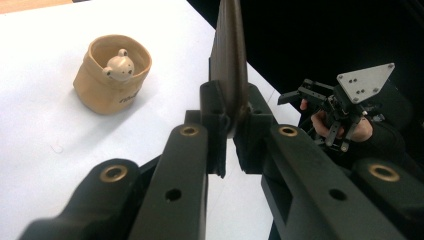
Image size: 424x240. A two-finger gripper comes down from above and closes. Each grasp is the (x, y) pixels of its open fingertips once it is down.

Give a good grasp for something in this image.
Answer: [[76, 57], [148, 85]]

